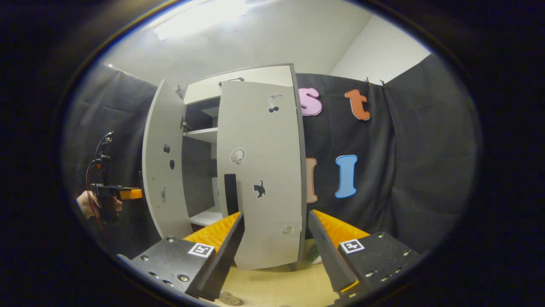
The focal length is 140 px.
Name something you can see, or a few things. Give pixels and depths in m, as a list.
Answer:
- black handle (230,194): 0.345 m
- grey cabinet (255,76): 0.469 m

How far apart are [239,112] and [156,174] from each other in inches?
14.39

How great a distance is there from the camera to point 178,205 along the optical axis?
42.2 cm

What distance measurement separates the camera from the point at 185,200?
49.0 centimetres

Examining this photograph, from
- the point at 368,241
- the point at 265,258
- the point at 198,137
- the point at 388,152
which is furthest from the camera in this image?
the point at 388,152

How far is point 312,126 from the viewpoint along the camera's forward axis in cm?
78.1

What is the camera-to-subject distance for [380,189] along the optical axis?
2.416ft

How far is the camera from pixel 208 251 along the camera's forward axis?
61 mm

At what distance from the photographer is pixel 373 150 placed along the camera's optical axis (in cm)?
75.0

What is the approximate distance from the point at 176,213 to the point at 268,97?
0.597m

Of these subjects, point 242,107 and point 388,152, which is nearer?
point 242,107

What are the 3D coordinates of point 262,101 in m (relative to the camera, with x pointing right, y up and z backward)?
(-0.031, 0.194, -0.389)

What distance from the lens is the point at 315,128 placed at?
0.781m

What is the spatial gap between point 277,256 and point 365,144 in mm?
870

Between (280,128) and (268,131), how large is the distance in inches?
1.50

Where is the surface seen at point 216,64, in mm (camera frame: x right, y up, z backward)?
(-961, 1787, -1678)

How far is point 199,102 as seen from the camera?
499mm
